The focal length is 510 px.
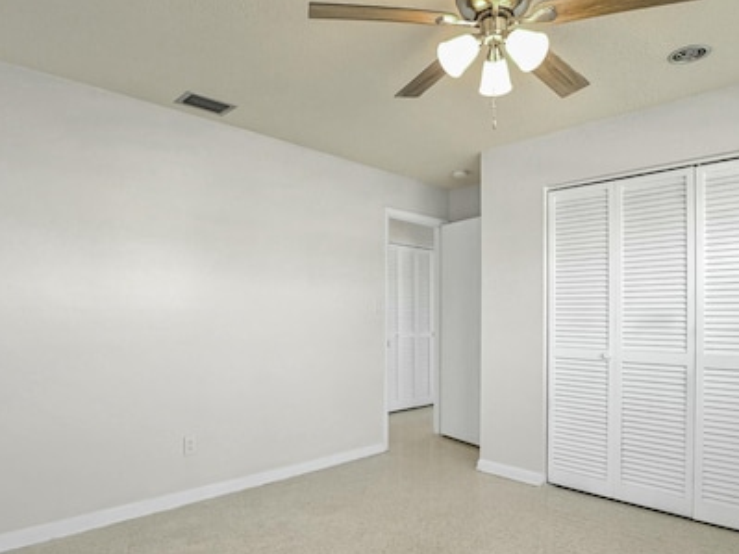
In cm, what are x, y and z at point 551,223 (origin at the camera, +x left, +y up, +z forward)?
(-130, 37, 363)

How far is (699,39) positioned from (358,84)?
165 cm

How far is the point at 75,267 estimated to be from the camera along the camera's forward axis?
116 inches

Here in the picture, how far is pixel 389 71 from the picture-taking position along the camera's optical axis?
8.94 feet

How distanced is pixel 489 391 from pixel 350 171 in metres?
2.11

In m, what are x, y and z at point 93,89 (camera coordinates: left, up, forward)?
(1.54, 1.04, 3.07)

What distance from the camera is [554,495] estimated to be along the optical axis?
10.8 feet

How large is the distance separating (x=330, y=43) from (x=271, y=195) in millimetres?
1544

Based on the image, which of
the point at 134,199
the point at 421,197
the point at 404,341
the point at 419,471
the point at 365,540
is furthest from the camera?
the point at 404,341

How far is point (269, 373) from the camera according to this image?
12.2 feet

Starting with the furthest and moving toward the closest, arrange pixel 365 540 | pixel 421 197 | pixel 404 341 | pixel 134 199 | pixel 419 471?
1. pixel 404 341
2. pixel 421 197
3. pixel 419 471
4. pixel 134 199
5. pixel 365 540

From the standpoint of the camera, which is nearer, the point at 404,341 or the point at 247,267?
the point at 247,267

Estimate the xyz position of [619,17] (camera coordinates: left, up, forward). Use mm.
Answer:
(-1072, 1097, 2234)

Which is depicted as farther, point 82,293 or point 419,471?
point 419,471

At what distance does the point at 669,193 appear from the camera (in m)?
3.09

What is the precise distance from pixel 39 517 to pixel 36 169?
184 centimetres

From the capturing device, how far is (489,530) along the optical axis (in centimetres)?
275

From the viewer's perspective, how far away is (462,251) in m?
4.83

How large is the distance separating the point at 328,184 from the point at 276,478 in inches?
90.1

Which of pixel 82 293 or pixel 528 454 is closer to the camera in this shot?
pixel 82 293

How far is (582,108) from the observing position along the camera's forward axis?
125 inches

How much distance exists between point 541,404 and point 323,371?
5.51 ft

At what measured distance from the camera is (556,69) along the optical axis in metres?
2.09
